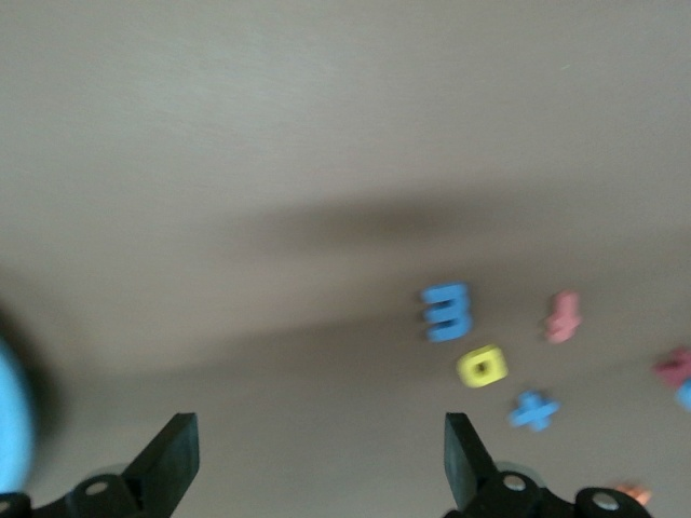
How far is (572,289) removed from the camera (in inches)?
10.81

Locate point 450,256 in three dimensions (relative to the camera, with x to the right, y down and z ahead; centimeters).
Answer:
(6.4, -0.5, 26.4)

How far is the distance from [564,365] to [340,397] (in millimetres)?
157

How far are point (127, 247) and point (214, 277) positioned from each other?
0.054 metres

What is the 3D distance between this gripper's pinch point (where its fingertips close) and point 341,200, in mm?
134

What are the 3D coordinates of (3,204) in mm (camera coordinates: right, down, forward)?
(-203, -35, 244)

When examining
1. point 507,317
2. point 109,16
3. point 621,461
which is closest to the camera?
point 109,16

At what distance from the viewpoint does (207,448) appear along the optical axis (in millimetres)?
293

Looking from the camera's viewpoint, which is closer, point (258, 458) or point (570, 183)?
point (570, 183)

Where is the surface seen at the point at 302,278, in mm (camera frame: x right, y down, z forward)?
(-29, 10, 264)

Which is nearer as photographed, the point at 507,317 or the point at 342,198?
the point at 342,198

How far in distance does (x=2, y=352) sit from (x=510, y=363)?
31.7 centimetres

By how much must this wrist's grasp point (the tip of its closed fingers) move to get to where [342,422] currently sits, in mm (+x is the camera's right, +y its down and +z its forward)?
(6, 49, 128)

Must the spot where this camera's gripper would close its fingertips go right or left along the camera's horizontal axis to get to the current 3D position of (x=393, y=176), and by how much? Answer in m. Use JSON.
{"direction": "right", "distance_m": 0.037}

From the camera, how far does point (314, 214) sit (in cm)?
25.3

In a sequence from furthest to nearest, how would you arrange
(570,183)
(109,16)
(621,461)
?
(621,461)
(570,183)
(109,16)

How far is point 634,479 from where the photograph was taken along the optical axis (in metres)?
0.319

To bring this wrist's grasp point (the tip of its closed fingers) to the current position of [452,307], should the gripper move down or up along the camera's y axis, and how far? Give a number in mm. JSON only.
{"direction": "up", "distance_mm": 35}

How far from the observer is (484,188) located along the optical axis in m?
0.254

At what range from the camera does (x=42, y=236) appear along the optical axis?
249 mm

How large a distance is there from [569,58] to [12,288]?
1.180ft

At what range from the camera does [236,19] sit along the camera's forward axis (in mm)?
224

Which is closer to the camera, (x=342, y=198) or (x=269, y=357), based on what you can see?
(x=342, y=198)

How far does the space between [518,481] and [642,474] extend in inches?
11.92

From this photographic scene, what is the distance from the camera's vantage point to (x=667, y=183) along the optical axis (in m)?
0.259

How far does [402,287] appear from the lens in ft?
0.880

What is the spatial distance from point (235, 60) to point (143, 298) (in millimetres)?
153
